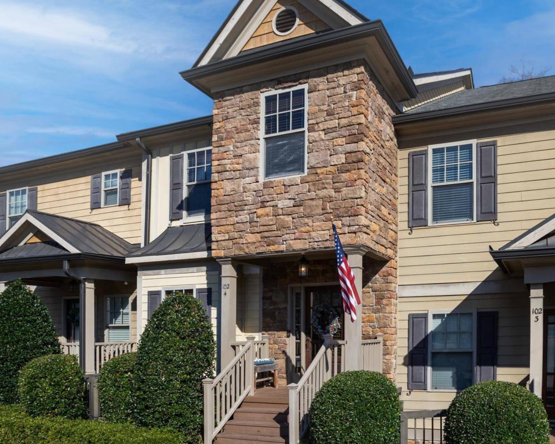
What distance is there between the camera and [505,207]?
12.5 m

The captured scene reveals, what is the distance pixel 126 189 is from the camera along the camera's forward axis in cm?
1714

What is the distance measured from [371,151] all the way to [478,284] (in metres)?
3.14

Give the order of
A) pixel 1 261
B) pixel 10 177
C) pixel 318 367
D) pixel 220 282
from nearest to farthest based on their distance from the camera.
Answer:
pixel 318 367
pixel 220 282
pixel 1 261
pixel 10 177

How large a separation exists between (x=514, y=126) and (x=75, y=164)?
1121 centimetres

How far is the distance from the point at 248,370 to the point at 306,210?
315 cm

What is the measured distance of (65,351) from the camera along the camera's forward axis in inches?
646

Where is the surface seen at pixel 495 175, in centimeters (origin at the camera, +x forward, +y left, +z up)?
(1257, -396, 85)

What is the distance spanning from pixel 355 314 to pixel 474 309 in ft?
8.56

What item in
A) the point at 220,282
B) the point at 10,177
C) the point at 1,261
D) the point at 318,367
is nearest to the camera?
the point at 318,367

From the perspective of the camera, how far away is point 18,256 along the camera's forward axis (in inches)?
625

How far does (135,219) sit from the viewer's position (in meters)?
16.9

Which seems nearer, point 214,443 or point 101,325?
point 214,443

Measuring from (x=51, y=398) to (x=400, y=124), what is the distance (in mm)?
8239

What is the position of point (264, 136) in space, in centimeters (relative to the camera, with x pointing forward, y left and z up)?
(1262, 24, 157)

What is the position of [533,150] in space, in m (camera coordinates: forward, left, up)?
(12.35, -4.58, 1.28)

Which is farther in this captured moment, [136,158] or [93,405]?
[136,158]

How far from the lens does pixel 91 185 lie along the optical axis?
17.9 meters

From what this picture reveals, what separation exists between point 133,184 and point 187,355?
6688mm

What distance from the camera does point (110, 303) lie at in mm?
16869

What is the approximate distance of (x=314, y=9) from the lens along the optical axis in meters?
12.5

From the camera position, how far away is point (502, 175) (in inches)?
494

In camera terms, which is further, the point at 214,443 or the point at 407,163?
the point at 407,163
